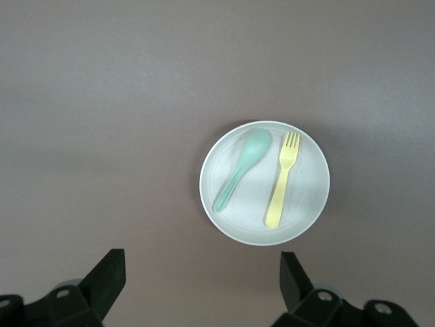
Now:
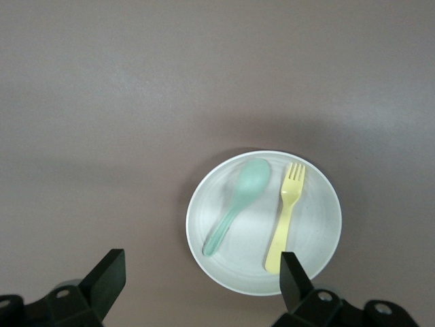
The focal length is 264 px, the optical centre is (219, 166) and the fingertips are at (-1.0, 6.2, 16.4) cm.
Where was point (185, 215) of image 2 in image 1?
[198, 177]
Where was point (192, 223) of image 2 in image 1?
[204, 184]
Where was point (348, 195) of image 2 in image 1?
[337, 161]
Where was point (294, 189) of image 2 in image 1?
[290, 155]
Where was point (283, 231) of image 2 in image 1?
[280, 192]
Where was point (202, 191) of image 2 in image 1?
[212, 156]
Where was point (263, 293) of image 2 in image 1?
[264, 244]
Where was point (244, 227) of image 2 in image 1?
[248, 187]
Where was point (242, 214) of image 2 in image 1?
[246, 176]
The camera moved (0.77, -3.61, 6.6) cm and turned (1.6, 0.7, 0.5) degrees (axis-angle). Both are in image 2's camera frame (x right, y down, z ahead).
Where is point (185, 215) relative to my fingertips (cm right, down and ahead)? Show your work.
In image 1: (198, 177)
Lens distortion: small
Corrected for the turn = (198, 177) rotated by (-1.6, -0.7, -0.5) degrees = (195, 185)
Disparity in y = 185 - 215 = -30 px
Pixels from centre = 185 - 166 = 19 px
Depth = (focal length * move down - pixels from centre * move ahead) / disparity = (264 * (-3.61) - 19 * 6.6) / (-30) = (-953.04 - 125.4) / (-30) = -1078.44 / (-30) = 35.9 cm
Right of the camera = (x - centre x) * depth / focal length = (185 - 219) * 35.9 / 264 = -4.6 cm
Down from the camera = (y - centre y) * depth / focal length = (215 - 166) * 35.9 / 264 = 6.7 cm
From the fingertips = (right, down, depth) - fingertips = (-4.6, 6.7, 35.9) - (-1.0, 6.2, 16.4) = (-3.6, 0.5, 19.5) cm
Would the fingertips close on that exact spot? no
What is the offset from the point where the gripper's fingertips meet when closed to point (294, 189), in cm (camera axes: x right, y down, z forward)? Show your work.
In image 1: (290, 155)
Lens distortion: small
Corrected for the turn = (290, 155) rotated by (-1.6, -0.7, -0.5) degrees = (286, 162)
Disparity in y = 162 - 189 = -27 px
Pixels from centre = 162 - 166 = -4 px
Depth = (focal length * move down - pixels from centre * move ahead) / disparity = (264 * (-3.61) - (-4) * 6.6) / (-27) = (-953.04 - (-26.4)) / (-27) = -926.64 / (-27) = 34.3 cm
Right of the camera = (x - centre x) * depth / focal length = (294 - 219) * 34.3 / 264 = 9.7 cm
Down from the camera = (y - centre y) * depth / focal length = (189 - 166) * 34.3 / 264 = 3.0 cm
From the fingertips = (right, down, depth) - fingertips = (9.7, 3.0, 34.3) - (-1.0, 6.2, 16.4) = (10.7, -3.2, 17.9) cm
Would the fingertips close on that exact spot? no
